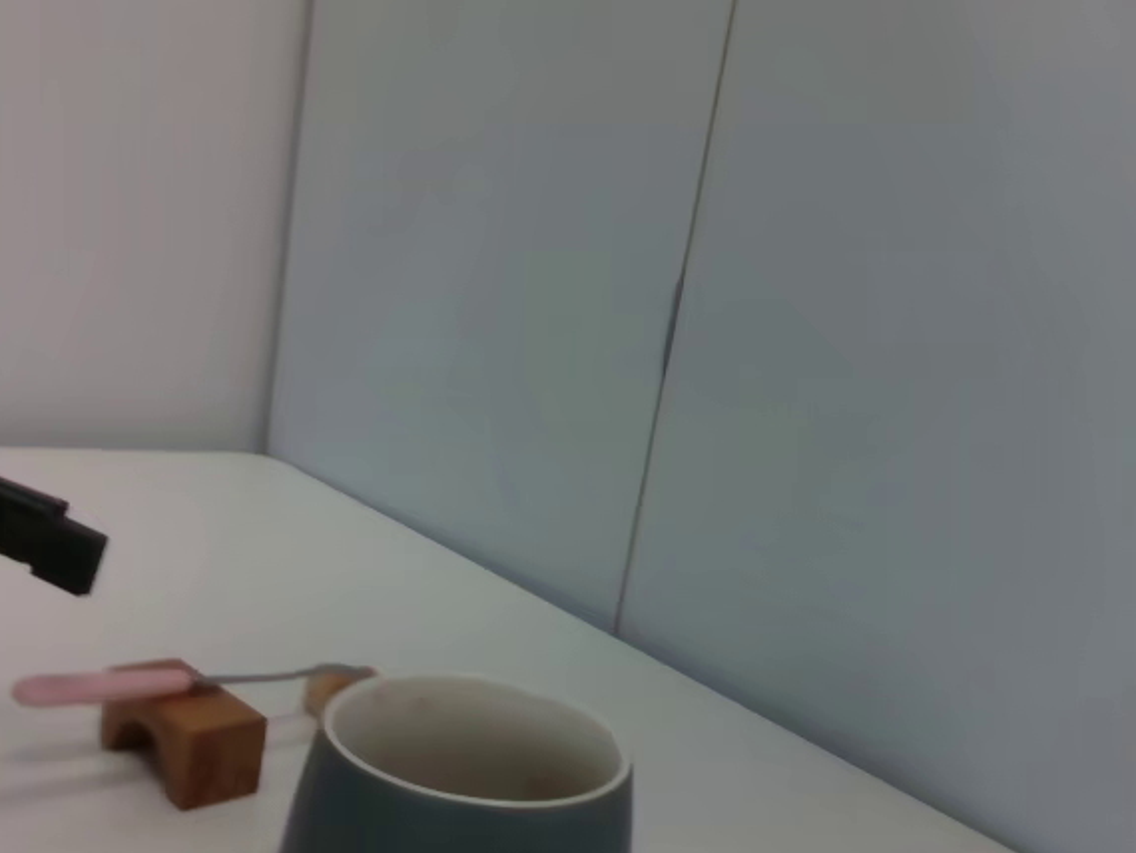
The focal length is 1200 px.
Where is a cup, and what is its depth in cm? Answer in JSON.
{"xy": [459, 822], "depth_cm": 27.1}
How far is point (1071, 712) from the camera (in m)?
0.505
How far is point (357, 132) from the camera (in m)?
0.865
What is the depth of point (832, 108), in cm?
58.1
